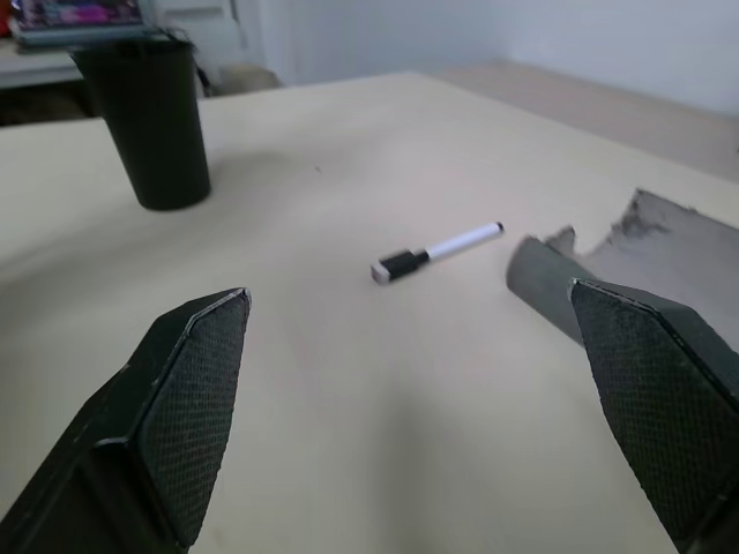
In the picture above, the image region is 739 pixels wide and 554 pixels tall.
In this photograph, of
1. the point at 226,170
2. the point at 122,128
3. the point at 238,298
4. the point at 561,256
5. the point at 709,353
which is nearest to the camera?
the point at 709,353

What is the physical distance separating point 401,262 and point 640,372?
20.1 centimetres

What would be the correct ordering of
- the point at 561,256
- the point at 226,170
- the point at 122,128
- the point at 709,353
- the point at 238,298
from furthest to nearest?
the point at 226,170 → the point at 122,128 → the point at 561,256 → the point at 238,298 → the point at 709,353

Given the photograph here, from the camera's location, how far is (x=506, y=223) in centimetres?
32.8

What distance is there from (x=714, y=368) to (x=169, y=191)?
1.149ft

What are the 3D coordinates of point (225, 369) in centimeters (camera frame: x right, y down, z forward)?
(-2.6, 1.8, 8.5)

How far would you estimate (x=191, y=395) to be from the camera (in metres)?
0.070

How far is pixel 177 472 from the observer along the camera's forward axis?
0.064 m

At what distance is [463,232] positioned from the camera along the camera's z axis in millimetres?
320

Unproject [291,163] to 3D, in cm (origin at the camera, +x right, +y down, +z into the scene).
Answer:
(-6.8, -10.6, 42.5)

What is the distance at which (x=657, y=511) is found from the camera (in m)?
0.071

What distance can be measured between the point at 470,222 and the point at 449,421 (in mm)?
176

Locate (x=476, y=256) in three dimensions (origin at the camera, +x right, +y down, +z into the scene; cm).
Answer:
(7.4, -1.2, 29.6)

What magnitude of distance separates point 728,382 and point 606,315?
2.7 cm

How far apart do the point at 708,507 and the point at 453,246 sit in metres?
0.242

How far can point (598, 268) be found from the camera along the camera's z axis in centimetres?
28.1

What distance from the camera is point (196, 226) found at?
0.335 m

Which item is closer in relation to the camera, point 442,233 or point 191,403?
point 191,403

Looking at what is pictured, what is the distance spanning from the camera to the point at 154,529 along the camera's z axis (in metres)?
0.062

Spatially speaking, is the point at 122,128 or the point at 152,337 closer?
the point at 152,337

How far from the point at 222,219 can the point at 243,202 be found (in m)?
0.029

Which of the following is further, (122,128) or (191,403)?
(122,128)

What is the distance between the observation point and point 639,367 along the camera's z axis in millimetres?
75
